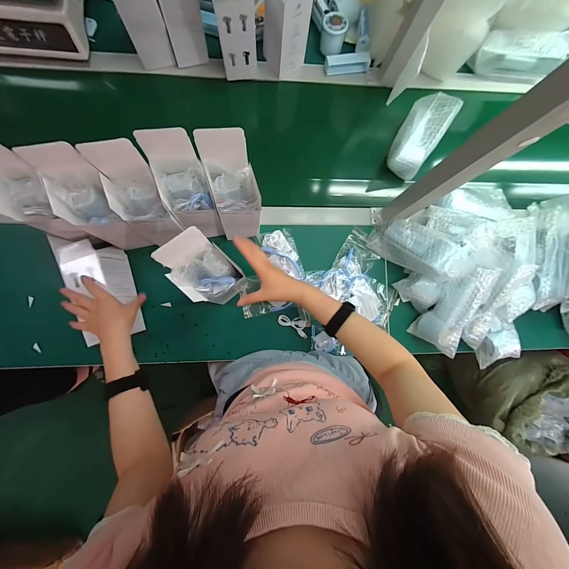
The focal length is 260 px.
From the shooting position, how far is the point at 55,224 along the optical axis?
18.65 inches

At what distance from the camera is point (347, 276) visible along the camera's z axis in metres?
0.585

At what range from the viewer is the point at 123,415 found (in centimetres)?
39.0

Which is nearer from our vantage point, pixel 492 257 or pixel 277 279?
pixel 277 279

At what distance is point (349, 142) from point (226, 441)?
89.8cm

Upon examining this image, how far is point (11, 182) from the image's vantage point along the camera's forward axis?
0.393m

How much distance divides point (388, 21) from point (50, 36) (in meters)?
0.684

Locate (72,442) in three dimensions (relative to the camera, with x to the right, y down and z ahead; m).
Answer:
(-1.100, 0.821, 1.375)

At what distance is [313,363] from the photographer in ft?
1.602

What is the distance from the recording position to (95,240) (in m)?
0.511

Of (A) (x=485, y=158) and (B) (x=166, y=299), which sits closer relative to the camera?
(A) (x=485, y=158)

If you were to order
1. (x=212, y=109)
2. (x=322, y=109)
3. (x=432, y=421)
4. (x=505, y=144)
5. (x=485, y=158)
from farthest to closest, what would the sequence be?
(x=322, y=109) → (x=212, y=109) → (x=485, y=158) → (x=505, y=144) → (x=432, y=421)

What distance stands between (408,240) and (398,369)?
29.5 centimetres

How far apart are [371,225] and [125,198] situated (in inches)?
19.52

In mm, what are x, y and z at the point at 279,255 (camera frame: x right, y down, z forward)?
(-11, -62, 571)

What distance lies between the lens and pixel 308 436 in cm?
25.0

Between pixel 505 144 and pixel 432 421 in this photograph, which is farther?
pixel 505 144

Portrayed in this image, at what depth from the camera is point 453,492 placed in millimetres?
158

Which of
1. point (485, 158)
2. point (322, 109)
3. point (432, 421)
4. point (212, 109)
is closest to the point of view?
point (432, 421)

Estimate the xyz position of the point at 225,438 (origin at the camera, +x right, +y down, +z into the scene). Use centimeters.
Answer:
(-5.9, 15.4, 26.5)

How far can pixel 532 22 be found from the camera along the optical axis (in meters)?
0.580

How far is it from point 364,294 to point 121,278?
50.1 cm

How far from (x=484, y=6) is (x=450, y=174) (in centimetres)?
38.0
